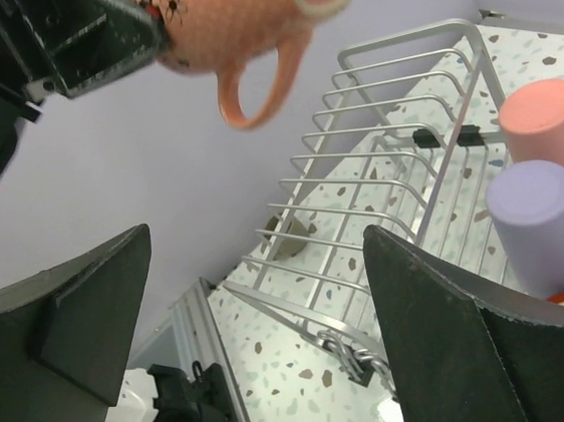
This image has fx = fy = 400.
If I stand where the camera is, which way do I move my hand to go from the lavender tumbler at 529,196 to the cup at 235,1, left or right? Answer: left
Suppose we store range-from-camera for the cup at 235,1 and the lavender tumbler at 529,196. Which gets the minimum of the two ranges, the cup at 235,1 or the lavender tumbler at 529,196? Answer: the cup
If this photo were flipped horizontally, left to right, would the lavender tumbler at 529,196 be on the right or left side of the cup at 235,1? Answer: left
Trimming the image upward from its lower edge, which of the cup at 235,1 or the lavender tumbler at 529,196 is the first to be trimmed off? Answer: the lavender tumbler
In a NumPy image array indexed as img[row, col] with row 0 at the top, is the row index of the cup at 235,1 smaller than that of the lavender tumbler at 529,196? Answer: yes
Moving the dish rack at 443,173 which way, left or right, would make it more off-centre in the picture? Answer: right
